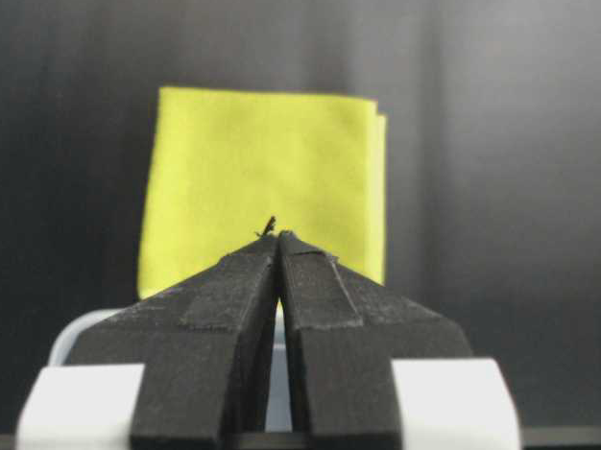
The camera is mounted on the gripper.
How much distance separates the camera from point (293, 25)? 42.9cm
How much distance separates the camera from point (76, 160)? 40.5cm
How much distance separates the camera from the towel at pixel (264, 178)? 39.6cm
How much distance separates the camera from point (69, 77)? 41.5cm
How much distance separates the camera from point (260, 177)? 39.6cm
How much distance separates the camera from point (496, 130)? 42.3cm
